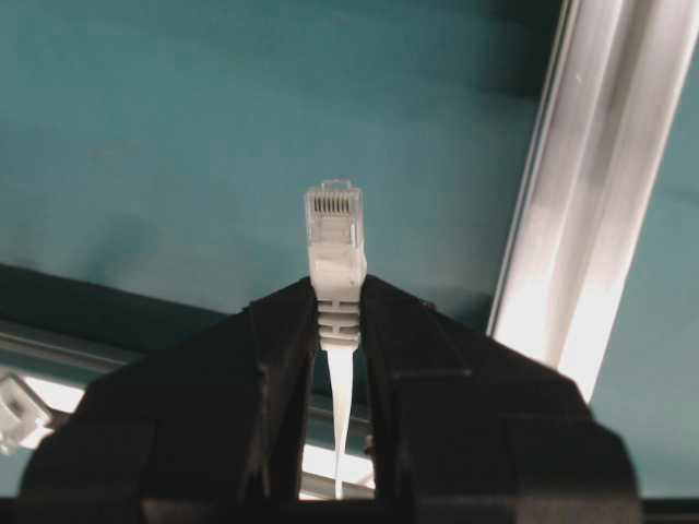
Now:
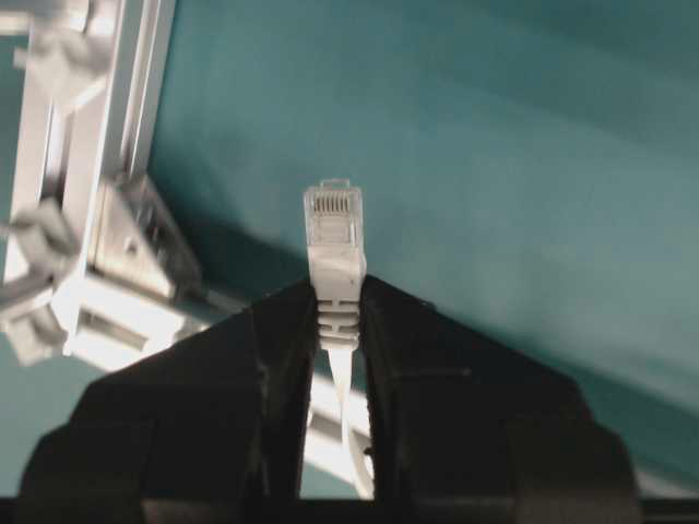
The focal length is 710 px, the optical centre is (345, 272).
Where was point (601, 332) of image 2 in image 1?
[73, 250]
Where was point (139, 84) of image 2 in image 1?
out of view
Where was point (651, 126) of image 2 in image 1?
[50, 69]
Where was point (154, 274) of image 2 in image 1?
out of view
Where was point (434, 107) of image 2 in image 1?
out of view
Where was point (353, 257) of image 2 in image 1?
moved
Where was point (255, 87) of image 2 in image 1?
out of view
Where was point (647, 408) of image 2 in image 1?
[125, 309]
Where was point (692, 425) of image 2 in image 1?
[161, 315]
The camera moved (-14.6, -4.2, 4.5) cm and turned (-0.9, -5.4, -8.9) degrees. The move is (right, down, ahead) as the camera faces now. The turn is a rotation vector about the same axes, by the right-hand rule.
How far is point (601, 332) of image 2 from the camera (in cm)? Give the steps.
In image 1: (73, 250)
Lens distortion: small
With the camera's turn undone = (73, 250) rotated by (0.9, 5.4, 8.9) degrees = (154, 204)
Shift in x = 154 - 601 = -447 px
Pixels from centre = 154 - 345 = -191 px
Depth = (focal length * move right - pixels from centre * move ahead) / shift = (710 * (-14.6) - (-191) * 4.5) / (-447) = (-10366 - (-859.5)) / (-447) = -9506.5 / (-447) = 21.3 cm
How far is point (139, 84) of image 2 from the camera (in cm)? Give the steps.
In image 1: out of view, so can't triangulate
Estimated depth: about 22.0 cm
